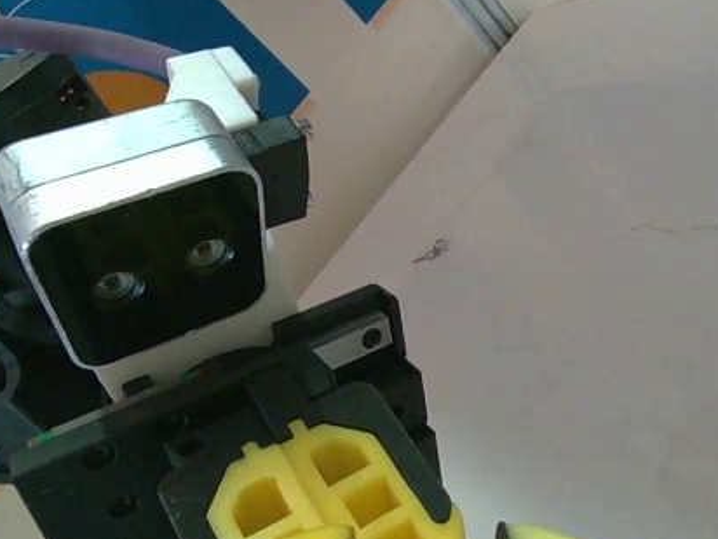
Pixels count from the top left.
> How far is the surface at (521, 23) from me, looking through this camera? Report lengths in inches. A rough figure will do.
approx. 34 inches
> What is the distance between the camera and the surface at (218, 402)? Report lengths in inches. A rough figure will do.
approx. 6 inches
> I'm trying to tell which is farther from the camera, the surface at (185, 354) or the surface at (37, 218).
the surface at (185, 354)
> The surface at (462, 11) and the surface at (79, 525): which one is nearer to the camera?
the surface at (79, 525)
> Tell me if the surface at (577, 63) is beyond 20 inches from the camera.
yes
